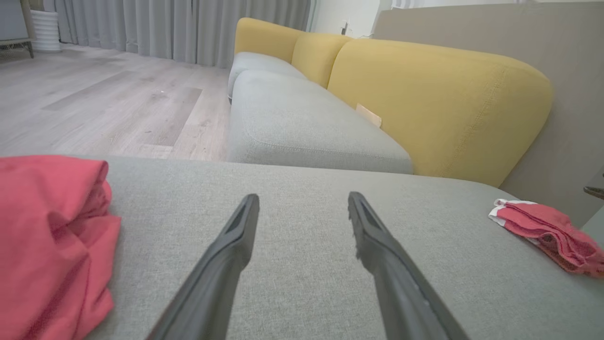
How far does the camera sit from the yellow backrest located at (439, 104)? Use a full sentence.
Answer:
The picture puts the yellow backrest located at (439, 104) at a depth of 28.0 inches.
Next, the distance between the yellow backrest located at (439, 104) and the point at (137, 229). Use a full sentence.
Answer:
The yellow backrest located at (439, 104) and the point at (137, 229) sit about 32.3 inches from each other.
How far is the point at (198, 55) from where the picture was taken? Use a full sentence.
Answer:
From the viewpoint of this photo, the point at (198, 55) is 123.4 inches away.
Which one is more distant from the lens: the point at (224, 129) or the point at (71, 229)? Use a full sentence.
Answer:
Comparing how far the point at (224, 129) and the point at (71, 229) are from the camera, the farther is the point at (224, 129).
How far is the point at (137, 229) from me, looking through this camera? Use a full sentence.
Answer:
The camera sees the point at (137, 229) at a depth of 8.6 inches.
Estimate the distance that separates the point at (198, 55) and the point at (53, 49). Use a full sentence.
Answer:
The real-world distance between the point at (198, 55) and the point at (53, 49) is approximately 59.8 inches.
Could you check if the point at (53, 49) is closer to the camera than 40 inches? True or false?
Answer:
False.
